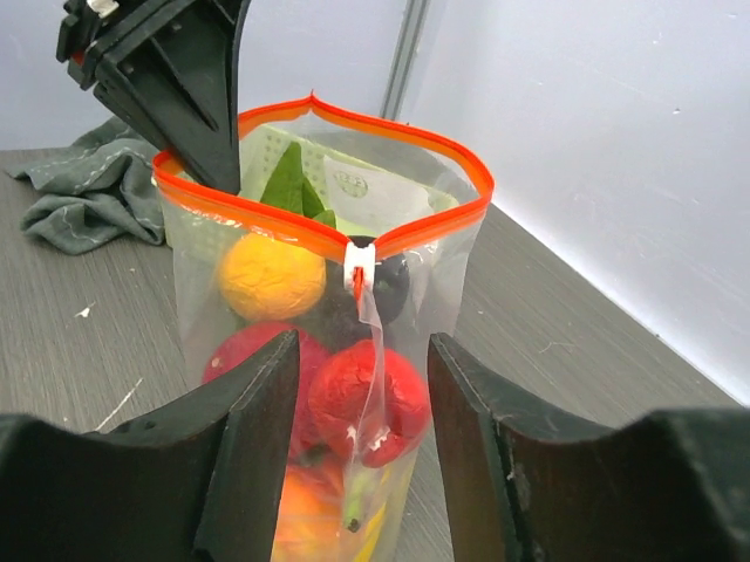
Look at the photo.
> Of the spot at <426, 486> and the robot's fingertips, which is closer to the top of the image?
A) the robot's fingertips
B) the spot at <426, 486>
A
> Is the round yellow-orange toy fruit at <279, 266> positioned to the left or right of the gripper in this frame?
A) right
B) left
B
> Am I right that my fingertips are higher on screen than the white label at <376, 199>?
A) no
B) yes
A
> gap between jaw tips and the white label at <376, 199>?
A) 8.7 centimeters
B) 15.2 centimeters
B
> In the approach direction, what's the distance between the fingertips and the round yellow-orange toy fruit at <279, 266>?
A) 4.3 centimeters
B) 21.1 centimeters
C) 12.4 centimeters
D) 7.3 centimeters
A
